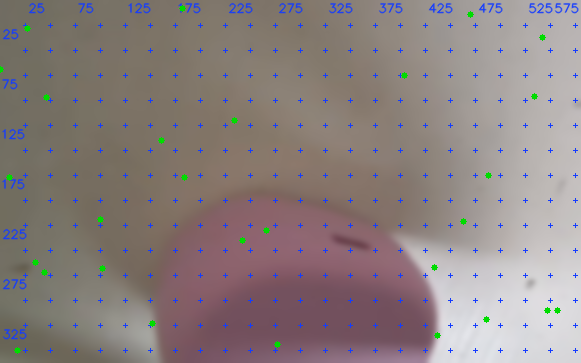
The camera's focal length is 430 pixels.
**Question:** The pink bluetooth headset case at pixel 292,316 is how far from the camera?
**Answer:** It's roughly 0.081 metres from the lens.

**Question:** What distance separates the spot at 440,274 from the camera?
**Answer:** About 0.116 metres.

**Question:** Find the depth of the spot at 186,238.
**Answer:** About 0.096 metres.

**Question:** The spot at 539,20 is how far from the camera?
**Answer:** Around 0.097 metres.

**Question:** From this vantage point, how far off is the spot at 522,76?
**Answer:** Its depth is about 0.101 metres.

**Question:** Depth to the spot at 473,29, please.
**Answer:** I'd estimate 0.095 metres.

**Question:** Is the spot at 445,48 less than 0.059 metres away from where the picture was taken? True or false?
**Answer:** false

